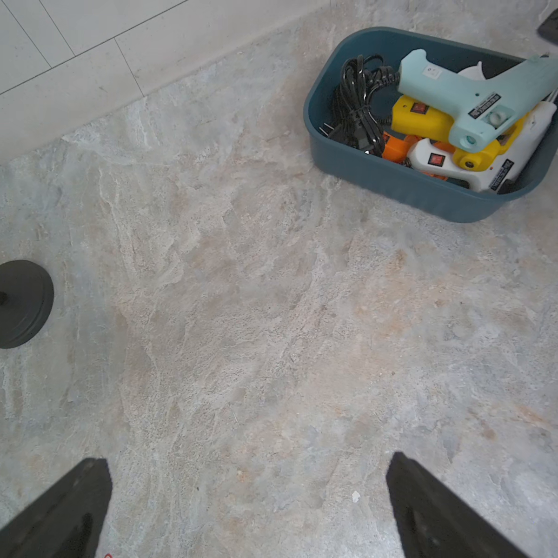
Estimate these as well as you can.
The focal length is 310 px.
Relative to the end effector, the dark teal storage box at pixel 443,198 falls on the right.
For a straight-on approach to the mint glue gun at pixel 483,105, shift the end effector 22 centimetres right and 10 centimetres up.
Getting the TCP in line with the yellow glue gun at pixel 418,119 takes 18 centimetres right and 9 centimetres up.
